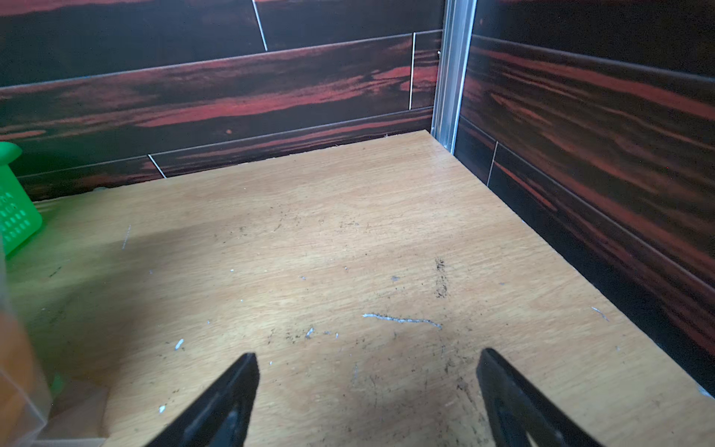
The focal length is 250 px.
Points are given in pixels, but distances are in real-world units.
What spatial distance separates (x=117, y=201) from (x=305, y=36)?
1.198 feet

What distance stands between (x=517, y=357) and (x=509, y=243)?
0.366 ft

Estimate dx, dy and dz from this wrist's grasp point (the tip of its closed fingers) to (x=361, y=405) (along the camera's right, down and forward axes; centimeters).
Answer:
(-0.1, 6.3, 7.1)

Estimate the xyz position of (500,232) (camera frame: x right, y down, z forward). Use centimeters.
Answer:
(14.9, 1.1, 26.9)

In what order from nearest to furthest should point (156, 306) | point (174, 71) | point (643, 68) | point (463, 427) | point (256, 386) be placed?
1. point (256, 386)
2. point (463, 427)
3. point (643, 68)
4. point (156, 306)
5. point (174, 71)

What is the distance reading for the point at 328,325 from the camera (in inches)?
8.28

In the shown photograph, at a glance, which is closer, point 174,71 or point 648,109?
point 648,109

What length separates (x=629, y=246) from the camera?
0.208 m

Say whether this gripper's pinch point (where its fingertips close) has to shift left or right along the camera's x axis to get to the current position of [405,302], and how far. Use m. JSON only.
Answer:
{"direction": "right", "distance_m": 0.037}

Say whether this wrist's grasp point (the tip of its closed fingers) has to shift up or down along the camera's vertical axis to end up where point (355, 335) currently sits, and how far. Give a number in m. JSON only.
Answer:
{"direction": "down", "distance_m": 0.035}

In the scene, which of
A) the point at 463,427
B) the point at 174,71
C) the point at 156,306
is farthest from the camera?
the point at 174,71

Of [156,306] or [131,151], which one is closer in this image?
[156,306]

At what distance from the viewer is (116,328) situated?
225 mm

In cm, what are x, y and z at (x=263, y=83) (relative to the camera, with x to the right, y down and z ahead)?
(-15.1, -19.7, 38.2)

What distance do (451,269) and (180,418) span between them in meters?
0.219

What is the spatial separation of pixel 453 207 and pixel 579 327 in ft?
0.516

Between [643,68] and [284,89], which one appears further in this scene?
[284,89]

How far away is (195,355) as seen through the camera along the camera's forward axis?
0.661 feet

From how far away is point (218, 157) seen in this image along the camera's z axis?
1.429 ft

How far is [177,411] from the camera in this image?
174 mm

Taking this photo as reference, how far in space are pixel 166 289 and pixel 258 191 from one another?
0.165 m

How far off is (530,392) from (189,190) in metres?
0.456

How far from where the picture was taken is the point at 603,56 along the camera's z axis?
207 mm

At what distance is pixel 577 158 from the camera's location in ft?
0.797

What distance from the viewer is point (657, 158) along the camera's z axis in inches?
7.16

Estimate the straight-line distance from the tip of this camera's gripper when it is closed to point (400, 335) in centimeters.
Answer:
11.3

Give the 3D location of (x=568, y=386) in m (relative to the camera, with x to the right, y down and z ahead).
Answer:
(0.134, 0.100, 0.163)
